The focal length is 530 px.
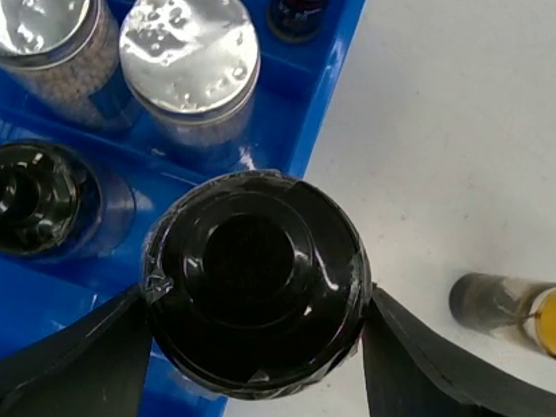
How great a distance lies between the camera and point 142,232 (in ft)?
1.168

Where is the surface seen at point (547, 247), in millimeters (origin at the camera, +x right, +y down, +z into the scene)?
(203, 29, 392)

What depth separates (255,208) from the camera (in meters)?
0.125

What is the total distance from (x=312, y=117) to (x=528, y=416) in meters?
0.248

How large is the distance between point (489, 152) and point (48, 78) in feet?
0.997

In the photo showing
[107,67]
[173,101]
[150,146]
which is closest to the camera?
[173,101]

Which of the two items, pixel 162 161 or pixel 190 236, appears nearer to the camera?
pixel 190 236

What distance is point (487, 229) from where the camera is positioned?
1.273ft

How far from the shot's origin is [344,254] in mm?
129

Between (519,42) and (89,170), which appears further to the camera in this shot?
(519,42)

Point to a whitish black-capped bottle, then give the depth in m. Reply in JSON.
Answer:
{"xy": [253, 263], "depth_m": 0.121}

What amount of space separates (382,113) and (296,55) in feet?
0.245

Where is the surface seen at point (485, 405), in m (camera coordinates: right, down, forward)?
(0.026, 0.025, 0.064)

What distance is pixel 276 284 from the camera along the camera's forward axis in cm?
12.0

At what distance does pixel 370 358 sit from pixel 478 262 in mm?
282

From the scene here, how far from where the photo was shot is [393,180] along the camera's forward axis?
383mm

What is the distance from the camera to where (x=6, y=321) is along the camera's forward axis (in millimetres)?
344

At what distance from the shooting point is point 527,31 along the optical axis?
1.320 feet
